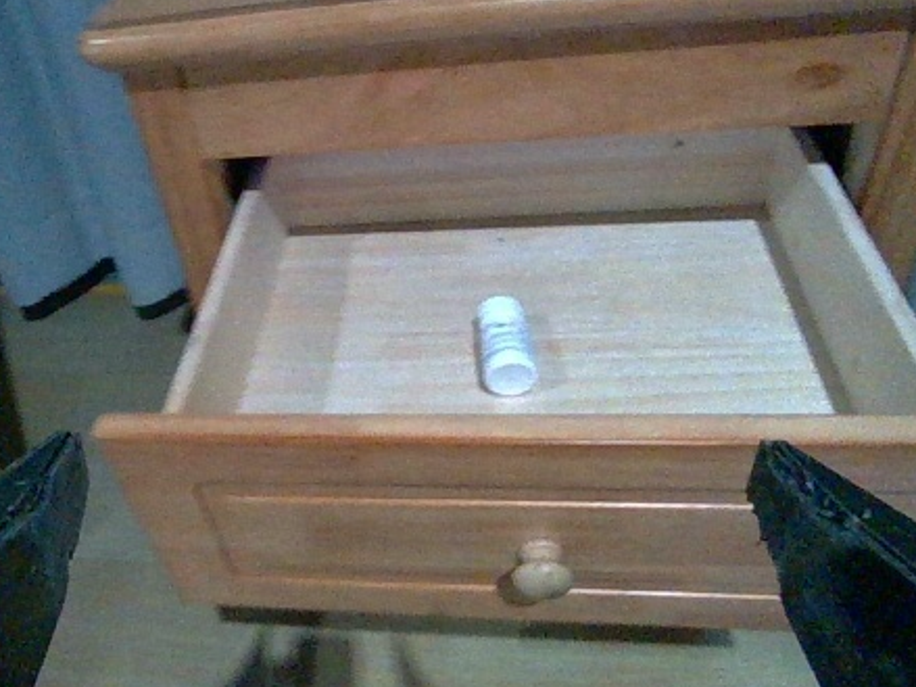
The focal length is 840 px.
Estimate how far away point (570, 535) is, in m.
0.35
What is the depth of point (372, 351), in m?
0.52
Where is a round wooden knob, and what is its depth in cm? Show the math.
Pixel: (541, 579)
Opposite edges: (525, 543), (550, 598)
Apparent size = sqrt((550 - 525)^2 + (598 - 543)^2) = 60 px
Actual size ≈ 2.5 cm
Depth = focal length * actual size / apparent size = 840 * 2.5 / 60 = 35.0 cm
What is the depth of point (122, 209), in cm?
93.5
